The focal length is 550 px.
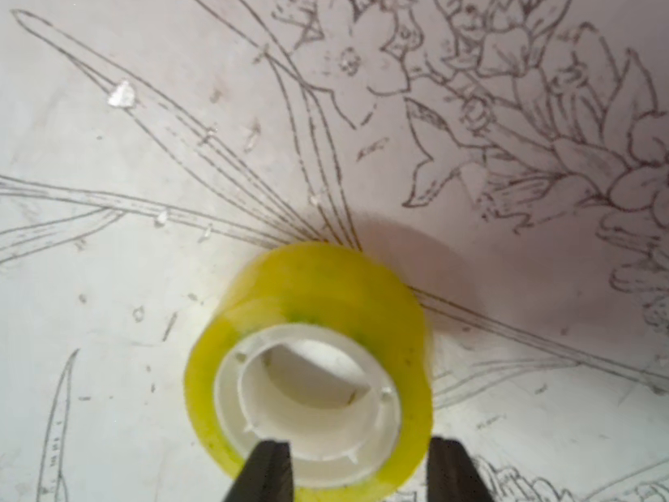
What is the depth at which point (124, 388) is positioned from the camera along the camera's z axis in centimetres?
13.9

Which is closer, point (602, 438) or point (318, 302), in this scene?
point (318, 302)

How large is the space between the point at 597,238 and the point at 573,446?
0.158 feet

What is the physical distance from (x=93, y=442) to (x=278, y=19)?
111 millimetres

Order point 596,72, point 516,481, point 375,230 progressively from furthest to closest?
point 516,481 > point 375,230 > point 596,72

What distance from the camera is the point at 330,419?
0.13 m

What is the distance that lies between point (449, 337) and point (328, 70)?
0.06 metres

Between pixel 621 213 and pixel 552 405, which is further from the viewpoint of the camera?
pixel 552 405

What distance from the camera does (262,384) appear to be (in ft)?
0.40

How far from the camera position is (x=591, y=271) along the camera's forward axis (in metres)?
0.11

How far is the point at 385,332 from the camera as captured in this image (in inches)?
4.11

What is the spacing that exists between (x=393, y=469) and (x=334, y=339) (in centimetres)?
2.9

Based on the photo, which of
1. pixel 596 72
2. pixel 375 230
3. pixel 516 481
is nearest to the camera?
pixel 596 72

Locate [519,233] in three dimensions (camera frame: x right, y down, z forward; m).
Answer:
(0.036, -0.003, 0.106)

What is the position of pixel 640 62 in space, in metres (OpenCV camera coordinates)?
(0.052, -0.030, 0.088)

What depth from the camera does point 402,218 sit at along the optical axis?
0.11 metres

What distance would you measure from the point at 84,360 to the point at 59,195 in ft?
0.13

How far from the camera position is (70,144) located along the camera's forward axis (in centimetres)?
11.2

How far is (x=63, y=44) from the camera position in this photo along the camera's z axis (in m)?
0.10

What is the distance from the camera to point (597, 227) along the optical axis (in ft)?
0.34

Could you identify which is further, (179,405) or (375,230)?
(179,405)

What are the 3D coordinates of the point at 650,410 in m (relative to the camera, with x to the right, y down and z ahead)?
(0.067, 0.031, 0.119)
